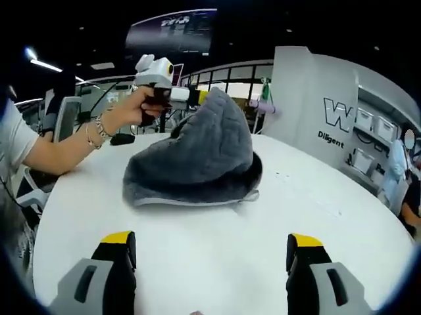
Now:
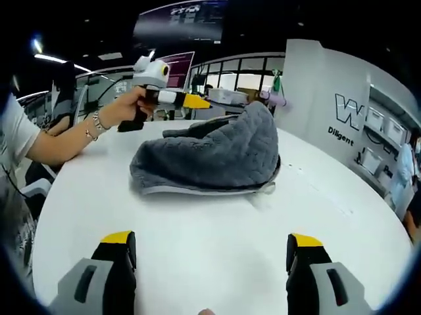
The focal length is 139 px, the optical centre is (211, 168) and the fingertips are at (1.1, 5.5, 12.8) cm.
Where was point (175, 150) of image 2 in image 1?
[157, 155]
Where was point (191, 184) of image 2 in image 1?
[178, 195]
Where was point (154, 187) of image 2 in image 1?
[145, 199]
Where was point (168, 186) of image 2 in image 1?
[158, 198]
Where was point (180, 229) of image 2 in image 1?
[171, 237]
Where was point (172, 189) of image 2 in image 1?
[161, 201]
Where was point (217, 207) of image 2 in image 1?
[205, 217]
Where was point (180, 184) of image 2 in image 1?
[169, 195]
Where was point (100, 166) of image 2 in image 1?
[94, 181]
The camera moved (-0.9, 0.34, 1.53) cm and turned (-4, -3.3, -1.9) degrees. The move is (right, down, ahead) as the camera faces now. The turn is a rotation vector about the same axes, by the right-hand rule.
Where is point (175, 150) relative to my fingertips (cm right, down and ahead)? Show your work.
Match in image 1: (157, 155)
Lens distortion: small
With the camera's turn undone = (157, 155) rotated by (4, 3.3, 1.9) degrees = (166, 144)
Disparity in x = 166 - 175 = -9 px, too small to triangulate
Depth by eye: about 18.4 cm
Right of the camera: about -5.0 cm
Down from the camera: about -2.4 cm
Offset = (right, down, depth) - fingertips = (-5.0, -2.4, 18.4) - (1.1, 5.5, 12.8) = (-6.1, -7.9, 5.6) cm
If I closed now, would that point be between the fingertips? no
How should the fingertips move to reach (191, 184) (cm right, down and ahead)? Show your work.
Match in image 1: (178, 195)
Lens distortion: small
With the camera's turn undone = (178, 195) rotated by (4, 3.3, 1.9) degrees = (186, 184)
Disparity in x = 186 - 191 = -5 px, too small to triangulate
Depth by eye: about 19.2 cm
Right of the camera = (x - centre x) * depth / focal length = (191 - 211) * 19.2 / 139 = -2.8 cm
Down from the camera = (y - centre y) * depth / focal length = (184 - 168) * 19.2 / 139 = 2.2 cm
Offset = (right, down, depth) - fingertips = (-2.8, 2.2, 19.2) - (1.1, 5.5, 12.8) = (-3.9, -3.3, 6.4) cm
If I closed now, would that point be between the fingertips? no
